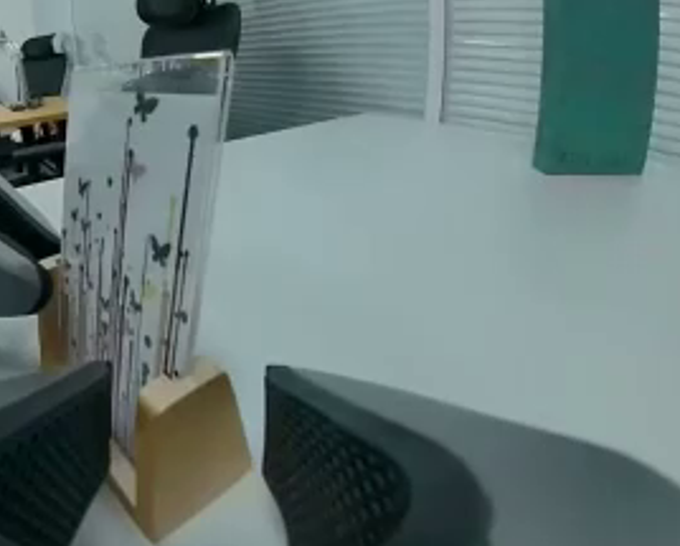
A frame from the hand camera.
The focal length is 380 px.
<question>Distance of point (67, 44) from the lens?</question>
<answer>Depth: 177.0 centimetres.</answer>
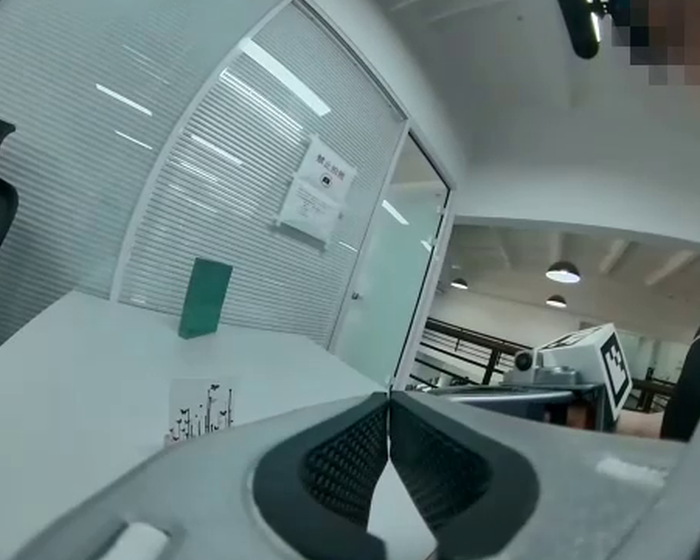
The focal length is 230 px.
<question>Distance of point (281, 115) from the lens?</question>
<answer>Depth: 96.8 centimetres.</answer>
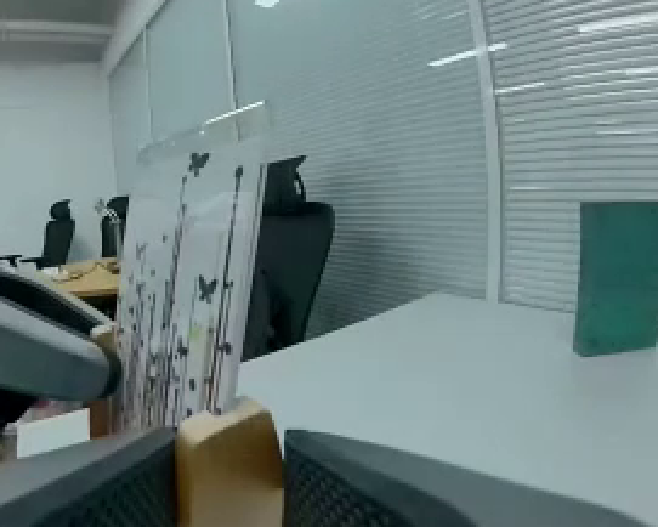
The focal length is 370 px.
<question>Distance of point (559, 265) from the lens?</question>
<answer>Depth: 80.4 centimetres.</answer>
